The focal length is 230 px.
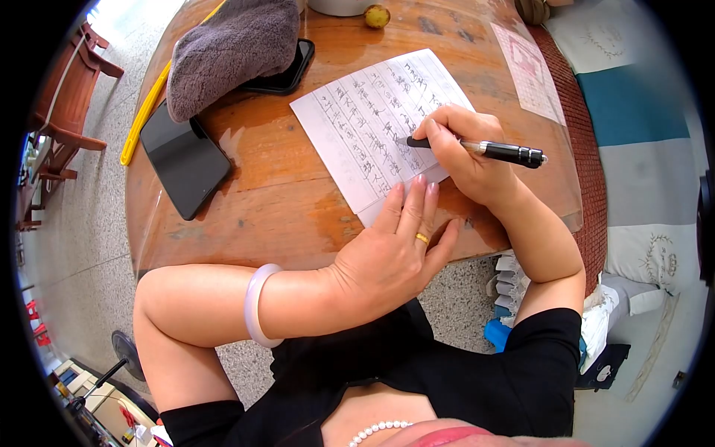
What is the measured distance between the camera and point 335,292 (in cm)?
16.4

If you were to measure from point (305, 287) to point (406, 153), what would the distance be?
0.527 feet

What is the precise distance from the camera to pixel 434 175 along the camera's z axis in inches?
8.96

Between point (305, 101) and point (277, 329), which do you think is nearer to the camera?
point (277, 329)

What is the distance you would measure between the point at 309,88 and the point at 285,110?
3.5cm

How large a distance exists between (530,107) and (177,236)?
509 millimetres

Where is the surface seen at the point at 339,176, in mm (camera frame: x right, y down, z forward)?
(-24, -48, 211)

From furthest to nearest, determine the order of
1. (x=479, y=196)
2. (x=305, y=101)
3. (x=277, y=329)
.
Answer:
1. (x=305, y=101)
2. (x=479, y=196)
3. (x=277, y=329)

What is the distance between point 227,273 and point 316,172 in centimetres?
12.3

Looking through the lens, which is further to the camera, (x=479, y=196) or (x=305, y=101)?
(x=305, y=101)

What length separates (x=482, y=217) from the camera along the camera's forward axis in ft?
0.792

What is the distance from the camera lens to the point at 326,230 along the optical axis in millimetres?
217

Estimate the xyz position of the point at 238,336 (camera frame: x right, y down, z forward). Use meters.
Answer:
(-0.106, 0.091, 0.154)

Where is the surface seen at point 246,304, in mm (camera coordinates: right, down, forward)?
(-85, 56, 141)

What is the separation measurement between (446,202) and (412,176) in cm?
4.9

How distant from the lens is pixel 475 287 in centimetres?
101.9

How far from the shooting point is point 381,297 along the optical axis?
178mm

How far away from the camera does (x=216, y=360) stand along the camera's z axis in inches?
6.61

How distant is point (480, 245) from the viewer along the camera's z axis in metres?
0.242

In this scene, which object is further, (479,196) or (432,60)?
(432,60)

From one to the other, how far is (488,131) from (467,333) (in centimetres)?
117.9

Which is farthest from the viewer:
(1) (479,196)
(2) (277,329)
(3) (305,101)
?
(3) (305,101)

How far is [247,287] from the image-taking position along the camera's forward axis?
14.7cm
